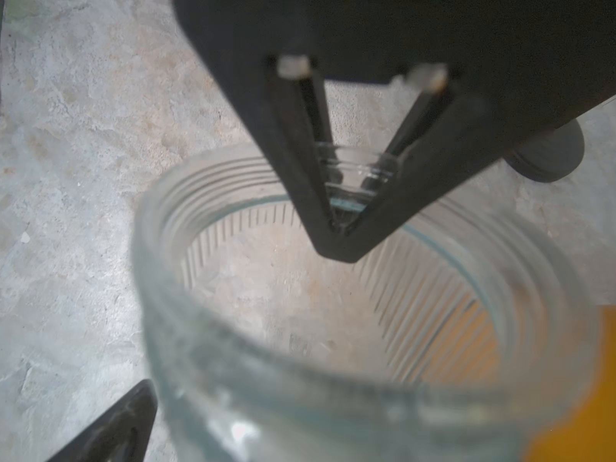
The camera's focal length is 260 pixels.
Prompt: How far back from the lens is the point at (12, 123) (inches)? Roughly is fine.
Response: 8

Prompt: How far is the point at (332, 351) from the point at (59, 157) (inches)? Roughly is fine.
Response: 11

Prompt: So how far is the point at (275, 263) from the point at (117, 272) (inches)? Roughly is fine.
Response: 5

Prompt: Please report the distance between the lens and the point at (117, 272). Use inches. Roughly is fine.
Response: 8

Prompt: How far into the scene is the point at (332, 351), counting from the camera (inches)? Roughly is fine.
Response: 9

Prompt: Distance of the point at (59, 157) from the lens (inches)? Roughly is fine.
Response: 8

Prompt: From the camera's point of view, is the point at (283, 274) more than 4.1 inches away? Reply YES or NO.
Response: YES

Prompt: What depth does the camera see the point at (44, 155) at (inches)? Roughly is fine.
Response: 8

